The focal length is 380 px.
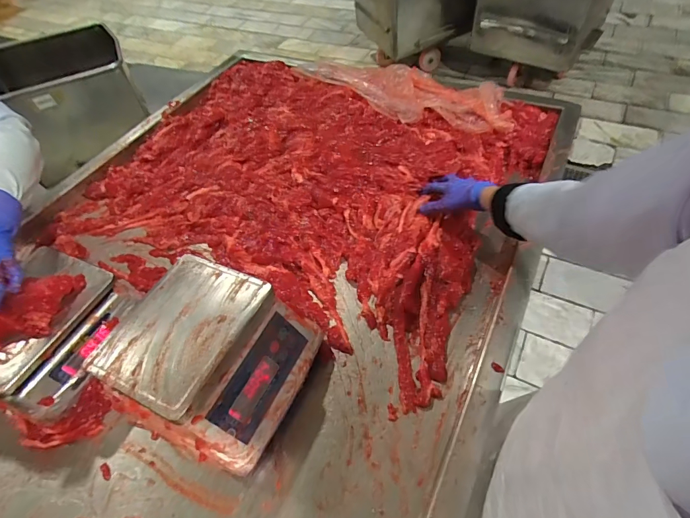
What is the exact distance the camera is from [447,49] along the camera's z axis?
2389mm

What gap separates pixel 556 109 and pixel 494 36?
1.471 metres

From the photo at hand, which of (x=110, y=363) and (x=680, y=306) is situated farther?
(x=110, y=363)

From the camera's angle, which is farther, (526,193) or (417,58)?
(417,58)

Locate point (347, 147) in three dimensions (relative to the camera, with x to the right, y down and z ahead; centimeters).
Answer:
(0.5, -25.1, 84.7)

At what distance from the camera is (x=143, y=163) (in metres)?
0.952

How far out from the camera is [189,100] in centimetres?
109.8

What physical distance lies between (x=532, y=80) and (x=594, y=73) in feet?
1.418

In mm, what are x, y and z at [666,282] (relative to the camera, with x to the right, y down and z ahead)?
(176, 13, 206)

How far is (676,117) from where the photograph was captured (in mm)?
2029

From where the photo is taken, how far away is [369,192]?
0.787 m

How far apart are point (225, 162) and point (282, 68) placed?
0.427 meters

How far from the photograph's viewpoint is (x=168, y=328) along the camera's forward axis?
0.510 m

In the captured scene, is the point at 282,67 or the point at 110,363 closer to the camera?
the point at 110,363

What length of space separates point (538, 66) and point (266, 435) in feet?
7.774

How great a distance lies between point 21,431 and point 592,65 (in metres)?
2.960

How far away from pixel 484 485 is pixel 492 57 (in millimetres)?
2353

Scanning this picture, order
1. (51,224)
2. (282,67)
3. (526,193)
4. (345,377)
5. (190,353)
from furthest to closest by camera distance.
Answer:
1. (282,67)
2. (51,224)
3. (345,377)
4. (526,193)
5. (190,353)

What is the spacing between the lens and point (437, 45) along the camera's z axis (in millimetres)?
2357

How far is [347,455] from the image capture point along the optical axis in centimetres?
51.2

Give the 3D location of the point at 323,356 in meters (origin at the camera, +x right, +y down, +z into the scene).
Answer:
(-0.035, 0.158, 0.611)

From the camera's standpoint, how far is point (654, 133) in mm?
1988

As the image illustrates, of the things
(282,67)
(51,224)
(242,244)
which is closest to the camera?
(242,244)
